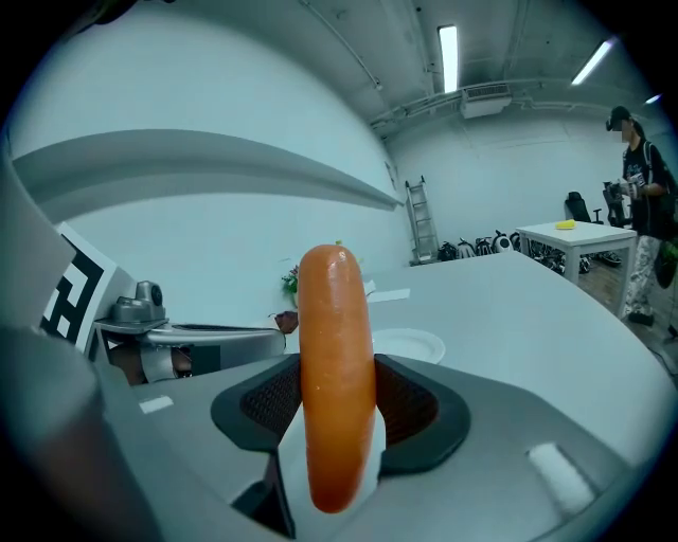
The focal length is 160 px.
Prompt: Can you tell how far the sausage at <337, 371> is from the camera (cm)? No need to be exact. Just the number.
Response: 8

Prompt: I need to know: is the point at <305, 398> over 5 centimetres from the camera?
Response: Yes

Prompt: Estimate the camera's range to the plate at <408, 344>. Use cm. No need to be exact. Just the number.
Response: 27

Prompt: How far does the sausage at <337, 371> sit from the plate at <408, 344> (cm)? No need to be exact. Just the number.
Response: 24

Prompt: What's the z-distance of the point at <376, 246> from the camera (cm)? No need to be exact. Just the number.
Response: 171

